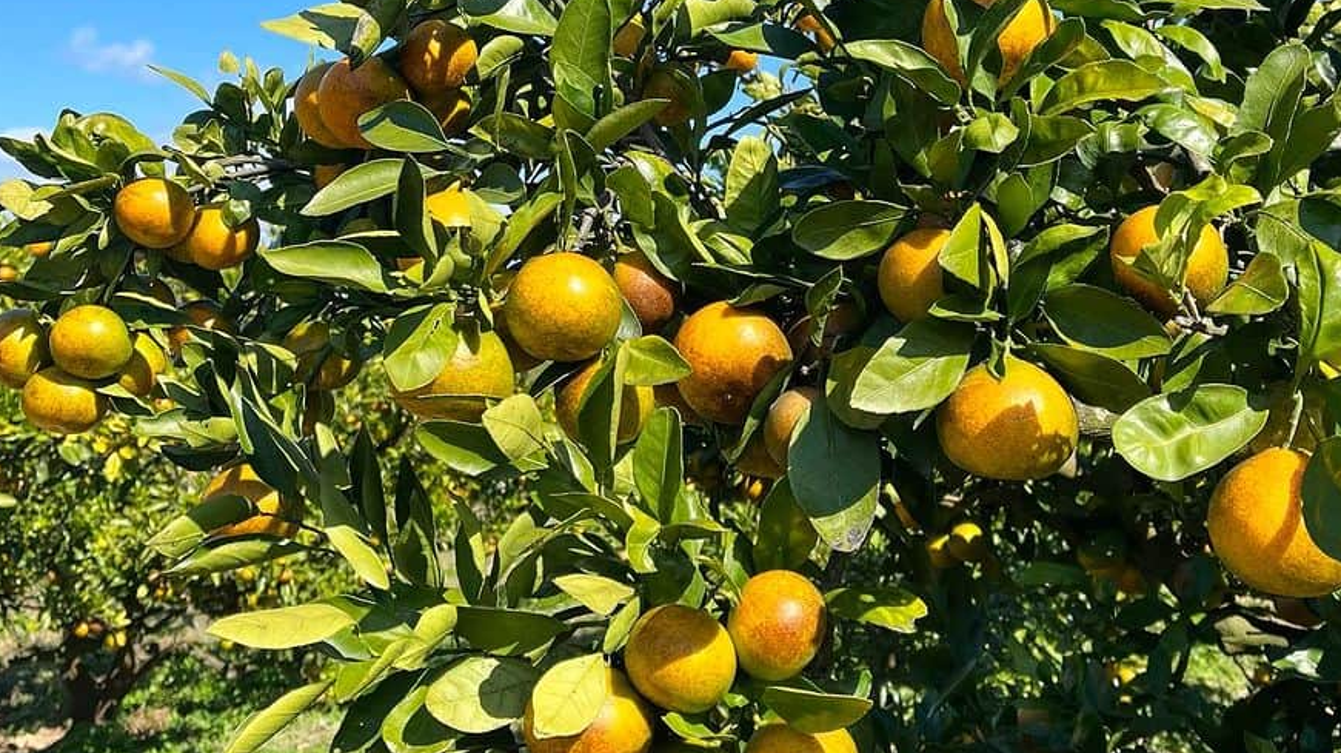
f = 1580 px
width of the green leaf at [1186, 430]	3.8 centimetres
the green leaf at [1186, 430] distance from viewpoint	74.0 centimetres
